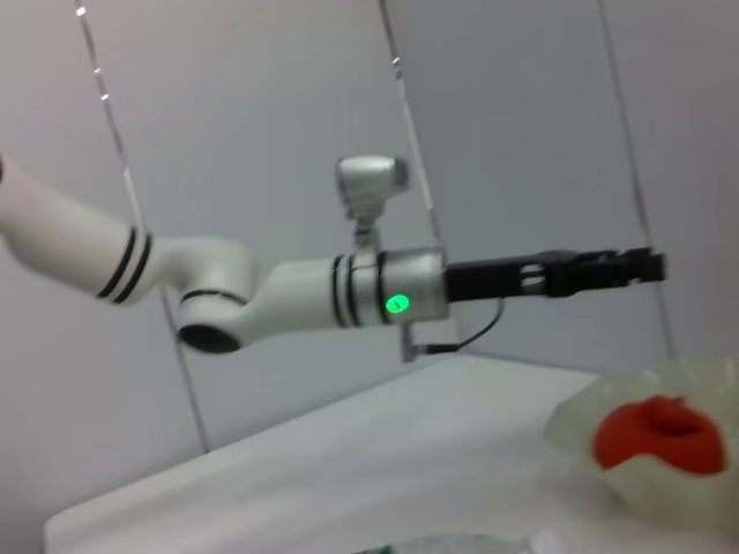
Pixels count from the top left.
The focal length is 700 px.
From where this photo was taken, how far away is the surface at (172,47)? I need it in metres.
~0.890 metres

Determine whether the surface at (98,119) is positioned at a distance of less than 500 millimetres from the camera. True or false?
False

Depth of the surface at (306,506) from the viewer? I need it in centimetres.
~65.1 centimetres

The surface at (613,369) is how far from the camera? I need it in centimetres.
~78.9 centimetres

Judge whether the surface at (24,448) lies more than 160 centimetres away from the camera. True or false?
False

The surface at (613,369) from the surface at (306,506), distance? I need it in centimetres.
~37.5 centimetres

